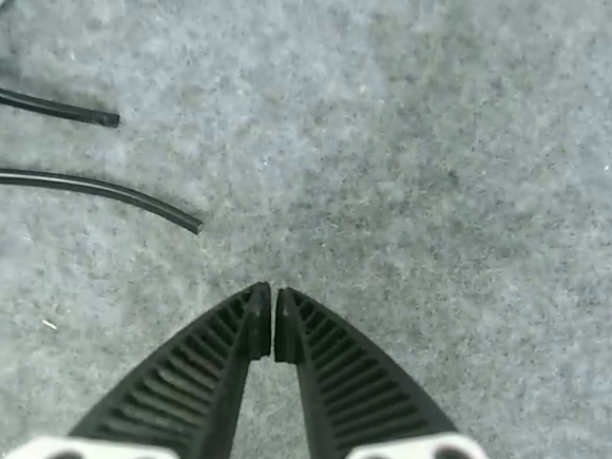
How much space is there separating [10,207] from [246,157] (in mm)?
71

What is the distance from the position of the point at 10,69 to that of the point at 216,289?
90 mm

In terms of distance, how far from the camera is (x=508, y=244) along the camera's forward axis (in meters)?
0.157

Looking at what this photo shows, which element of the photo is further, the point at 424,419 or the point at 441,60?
the point at 441,60

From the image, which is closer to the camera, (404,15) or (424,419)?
(424,419)

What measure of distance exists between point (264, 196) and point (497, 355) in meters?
0.092

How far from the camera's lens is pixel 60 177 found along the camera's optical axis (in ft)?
0.465

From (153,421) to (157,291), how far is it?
0.067m

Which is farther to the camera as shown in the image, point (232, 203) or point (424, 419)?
point (232, 203)

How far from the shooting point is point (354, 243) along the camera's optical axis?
5.98 inches

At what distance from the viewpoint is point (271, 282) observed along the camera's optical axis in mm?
149

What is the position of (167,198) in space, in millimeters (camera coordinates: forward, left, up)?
(146, 42, 9)

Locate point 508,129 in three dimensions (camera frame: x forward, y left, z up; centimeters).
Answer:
(15.8, -6.7, 3.3)

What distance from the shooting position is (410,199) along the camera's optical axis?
6.07 inches

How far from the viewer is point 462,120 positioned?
15.6cm

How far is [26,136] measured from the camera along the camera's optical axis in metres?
0.142

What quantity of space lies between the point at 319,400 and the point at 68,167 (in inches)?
4.08

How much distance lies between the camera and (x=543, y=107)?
15.9 centimetres

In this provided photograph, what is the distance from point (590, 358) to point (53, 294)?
173 mm

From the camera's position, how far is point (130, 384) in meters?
0.090

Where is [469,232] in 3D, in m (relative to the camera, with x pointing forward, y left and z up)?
(0.156, -0.054, -0.001)
